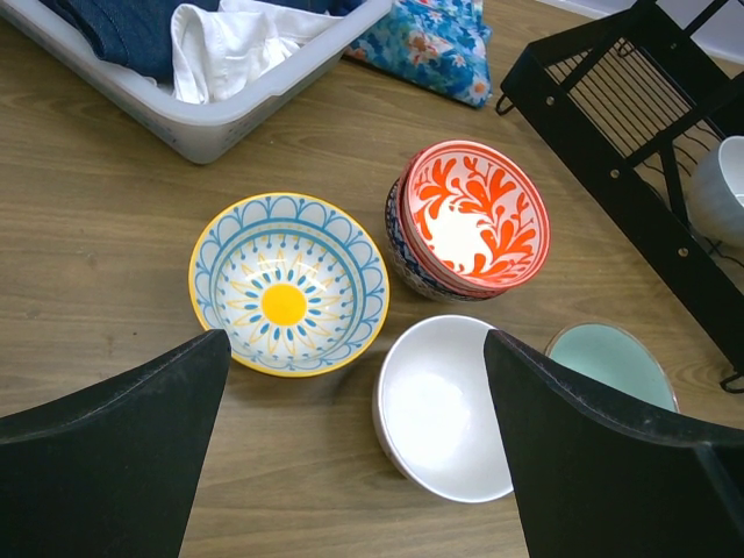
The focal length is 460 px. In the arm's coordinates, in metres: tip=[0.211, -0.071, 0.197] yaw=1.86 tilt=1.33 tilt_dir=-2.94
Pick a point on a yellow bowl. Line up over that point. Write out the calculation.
Yellow bowl: at (288, 285)
Going straight down, the gripper lands at: (282, 422)
Error right in the image ≈ -0.006 m
Error up in the image ≈ 0.091 m
Image right, in the arm's axes = (cos(yaw), sin(yaw)) = (cos(1.86), sin(1.86)) = (-0.285, 0.958)
Image up, in the arm's axes = (-sin(yaw), cos(yaw)) = (-0.958, -0.285)
Move = error right * image right + error up * image up = -0.006 * (-0.285, 0.958) + 0.091 * (-0.958, -0.285) = (-0.085, -0.032) m
Goal = tip + move = (0.211, -0.071) + (-0.085, -0.032) = (0.126, -0.103) m
Length of the move = sqrt((-0.085)^2 + (-0.032)^2) = 0.091 m
Lined up to begin with (within 0.02 m)? 0.091 >= 0.02, so no
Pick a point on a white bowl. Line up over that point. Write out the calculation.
White bowl: at (448, 407)
Going straight down, the gripper lands at: (282, 422)
Error right in the image ≈ 0.118 m
Error up in the image ≈ 0.013 m
Image right, in the arm's axes = (cos(yaw), sin(yaw)) = (cos(1.86), sin(1.86)) = (-0.285, 0.958)
Image up, in the arm's axes = (-sin(yaw), cos(yaw)) = (-0.958, -0.285)
Move = error right * image right + error up * image up = 0.118 * (-0.285, 0.958) + 0.013 * (-0.958, -0.285) = (-0.046, 0.109) m
Goal = tip + move = (0.211, -0.071) + (-0.046, 0.109) = (0.165, 0.038) m
Length of the move = sqrt((-0.046)^2 + 0.109^2) = 0.118 m
Lined up to begin with (within 0.02 m)? 0.118 >= 0.02, so no
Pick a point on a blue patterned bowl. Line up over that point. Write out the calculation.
Blue patterned bowl: at (395, 249)
Going straight down, the gripper lands at: (282, 422)
Error right in the image ≈ 0.061 m
Error up in the image ≈ 0.111 m
Image right, in the arm's axes = (cos(yaw), sin(yaw)) = (cos(1.86), sin(1.86)) = (-0.285, 0.958)
Image up, in the arm's axes = (-sin(yaw), cos(yaw)) = (-0.958, -0.285)
Move = error right * image right + error up * image up = 0.061 * (-0.285, 0.958) + 0.111 * (-0.958, -0.285) = (-0.124, 0.027) m
Goal = tip + move = (0.211, -0.071) + (-0.124, 0.027) = (0.087, -0.044) m
Length of the move = sqrt((-0.124)^2 + 0.027^2) = 0.127 m
Lined up to begin with (within 0.02 m)? 0.127 >= 0.02, so no
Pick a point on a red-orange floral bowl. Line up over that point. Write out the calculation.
Red-orange floral bowl: at (471, 222)
Going straight down, the gripper lands at: (282, 422)
Error right in the image ≈ 0.130 m
Error up in the image ≈ 0.152 m
Image right, in the arm's axes = (cos(yaw), sin(yaw)) = (cos(1.86), sin(1.86)) = (-0.285, 0.958)
Image up, in the arm's axes = (-sin(yaw), cos(yaw)) = (-0.958, -0.285)
Move = error right * image right + error up * image up = 0.130 * (-0.285, 0.958) + 0.152 * (-0.958, -0.285) = (-0.183, 0.081) m
Goal = tip + move = (0.211, -0.071) + (-0.183, 0.081) = (0.028, 0.010) m
Length of the move = sqrt((-0.183)^2 + 0.081^2) = 0.200 m
Lined up to begin with (within 0.02 m)? 0.200 >= 0.02, so no
